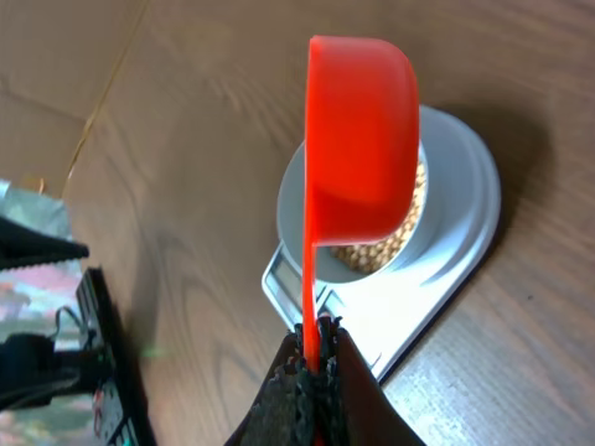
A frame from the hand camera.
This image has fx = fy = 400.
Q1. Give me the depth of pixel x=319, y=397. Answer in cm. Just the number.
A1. 7.1

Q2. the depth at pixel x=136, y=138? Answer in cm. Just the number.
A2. 72.6

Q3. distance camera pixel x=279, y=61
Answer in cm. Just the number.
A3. 48.1

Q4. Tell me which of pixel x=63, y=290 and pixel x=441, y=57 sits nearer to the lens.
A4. pixel x=441, y=57

